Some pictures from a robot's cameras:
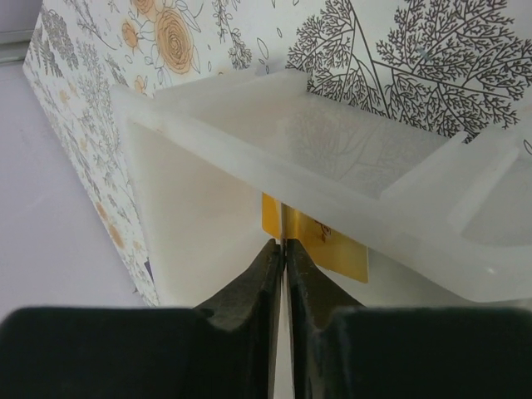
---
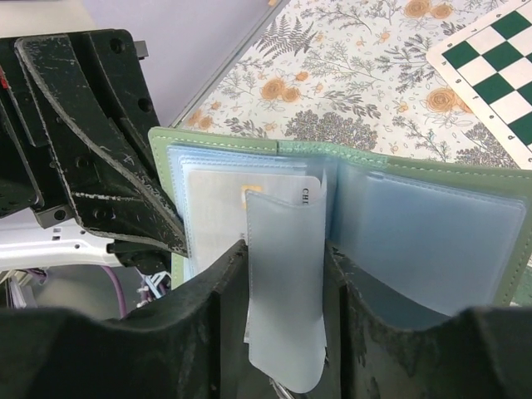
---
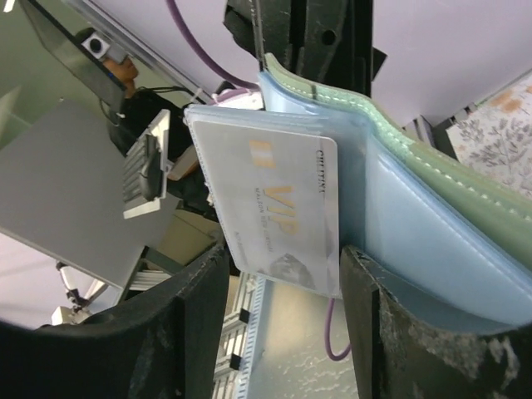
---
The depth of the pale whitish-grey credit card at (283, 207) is 136 millimetres.
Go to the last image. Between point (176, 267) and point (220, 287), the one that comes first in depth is point (220, 287).
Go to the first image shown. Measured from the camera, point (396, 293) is 176 millimetres away.
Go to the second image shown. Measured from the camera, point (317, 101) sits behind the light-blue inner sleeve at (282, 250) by 446 millimetres.
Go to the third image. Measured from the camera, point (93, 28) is 710 millimetres away.
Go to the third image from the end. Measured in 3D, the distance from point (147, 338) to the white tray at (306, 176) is 59 millimetres.
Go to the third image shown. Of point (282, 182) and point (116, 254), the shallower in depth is point (282, 182).
